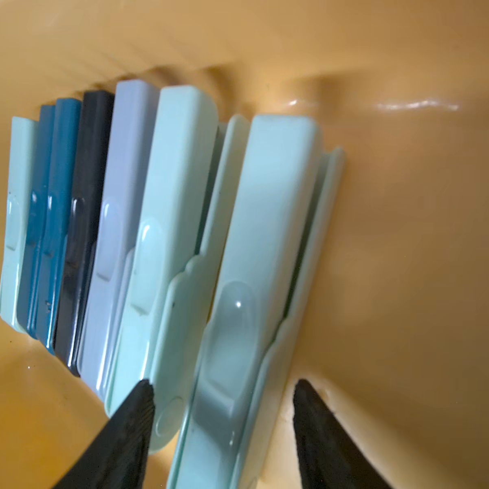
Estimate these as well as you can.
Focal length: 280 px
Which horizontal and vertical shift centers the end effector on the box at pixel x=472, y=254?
The move is 2.9 inches right and 1.9 inches up.
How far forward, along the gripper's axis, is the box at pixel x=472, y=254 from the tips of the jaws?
0.4 inches in the pointing direction.
